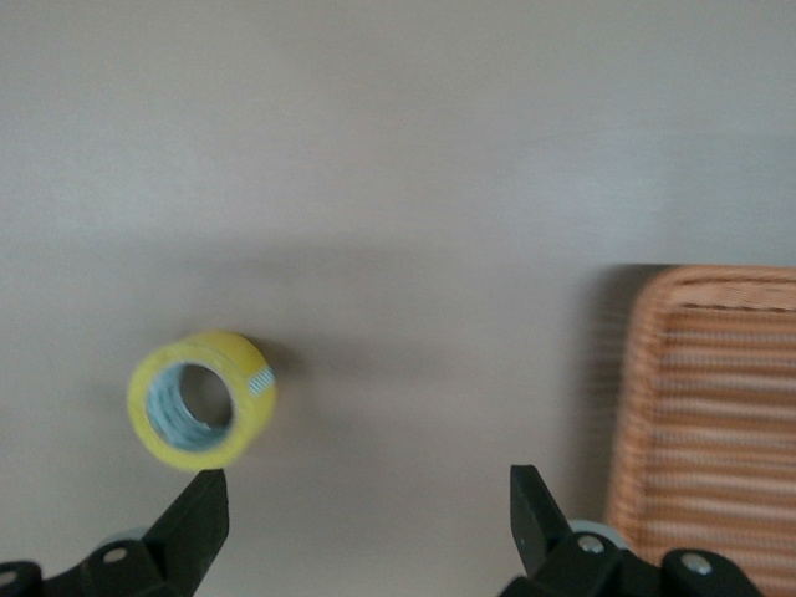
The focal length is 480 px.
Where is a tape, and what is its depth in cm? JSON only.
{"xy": [192, 444], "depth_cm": 40.3}
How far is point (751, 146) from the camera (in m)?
0.353
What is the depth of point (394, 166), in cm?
38.4
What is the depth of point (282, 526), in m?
0.441
